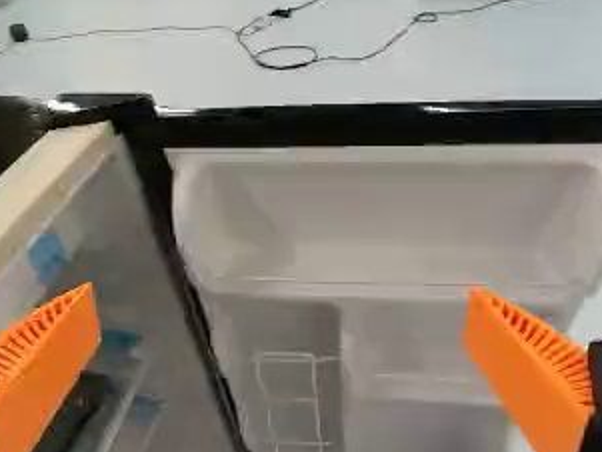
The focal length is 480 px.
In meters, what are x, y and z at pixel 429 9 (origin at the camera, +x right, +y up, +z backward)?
(0.709, 1.207, -2.590)

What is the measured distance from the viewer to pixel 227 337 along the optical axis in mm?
555

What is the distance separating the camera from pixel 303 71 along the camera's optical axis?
7.161 ft

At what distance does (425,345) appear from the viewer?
0.554m

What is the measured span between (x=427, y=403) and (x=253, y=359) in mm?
235

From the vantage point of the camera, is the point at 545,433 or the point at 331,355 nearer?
the point at 545,433

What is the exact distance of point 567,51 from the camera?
2128 mm

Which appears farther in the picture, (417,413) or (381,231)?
(417,413)

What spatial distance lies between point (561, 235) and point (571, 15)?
248.5 centimetres

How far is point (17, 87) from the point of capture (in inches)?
89.15

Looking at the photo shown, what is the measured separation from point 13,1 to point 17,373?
4066 millimetres

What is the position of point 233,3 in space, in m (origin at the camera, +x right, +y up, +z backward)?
(-0.425, 1.392, -2.865)

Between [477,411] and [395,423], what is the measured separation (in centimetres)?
11.0

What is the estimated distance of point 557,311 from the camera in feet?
1.585

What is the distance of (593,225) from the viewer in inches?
16.63

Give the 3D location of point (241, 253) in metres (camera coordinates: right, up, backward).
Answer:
(-0.064, -0.028, -0.506)

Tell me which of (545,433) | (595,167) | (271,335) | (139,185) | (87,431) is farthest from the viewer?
(87,431)

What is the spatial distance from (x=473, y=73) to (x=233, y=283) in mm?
1904

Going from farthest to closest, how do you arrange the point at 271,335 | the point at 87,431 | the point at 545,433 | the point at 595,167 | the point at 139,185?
the point at 87,431
the point at 271,335
the point at 139,185
the point at 595,167
the point at 545,433

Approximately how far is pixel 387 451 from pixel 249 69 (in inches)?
74.28

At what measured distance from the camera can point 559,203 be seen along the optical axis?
45.3 cm

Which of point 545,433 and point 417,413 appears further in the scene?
point 417,413

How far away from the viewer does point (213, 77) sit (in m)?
2.210
